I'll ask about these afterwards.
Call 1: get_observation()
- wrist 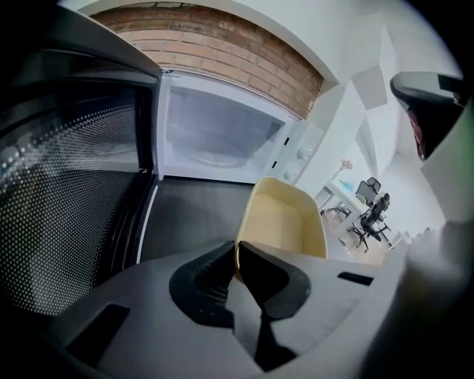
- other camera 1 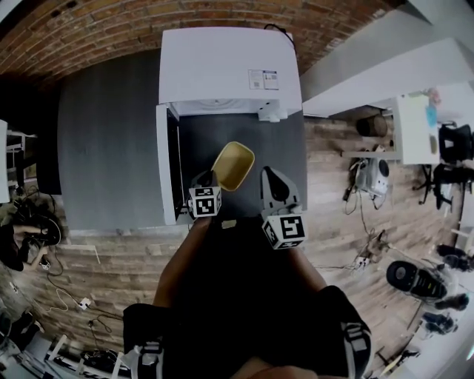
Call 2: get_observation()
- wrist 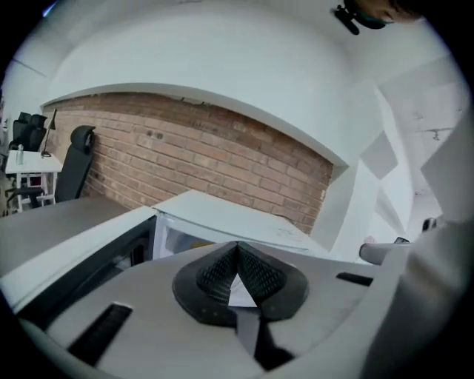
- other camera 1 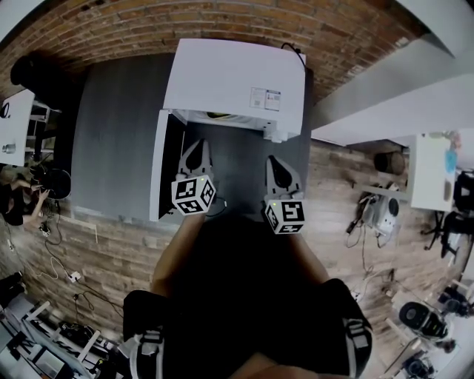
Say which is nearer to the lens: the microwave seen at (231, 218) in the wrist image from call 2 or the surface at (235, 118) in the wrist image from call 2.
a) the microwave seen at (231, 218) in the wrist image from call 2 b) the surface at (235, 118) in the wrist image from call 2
a
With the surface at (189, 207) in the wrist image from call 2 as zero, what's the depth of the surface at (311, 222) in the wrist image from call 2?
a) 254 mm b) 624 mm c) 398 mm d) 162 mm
c
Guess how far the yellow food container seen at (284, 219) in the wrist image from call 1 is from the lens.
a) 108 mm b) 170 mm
b
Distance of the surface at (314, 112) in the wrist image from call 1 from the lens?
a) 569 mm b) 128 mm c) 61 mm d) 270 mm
a
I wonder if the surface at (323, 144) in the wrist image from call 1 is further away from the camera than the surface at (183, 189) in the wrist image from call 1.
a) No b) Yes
b
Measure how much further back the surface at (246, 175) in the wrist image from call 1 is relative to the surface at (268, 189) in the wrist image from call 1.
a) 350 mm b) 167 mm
b
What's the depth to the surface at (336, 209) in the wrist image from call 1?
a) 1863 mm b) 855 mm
a
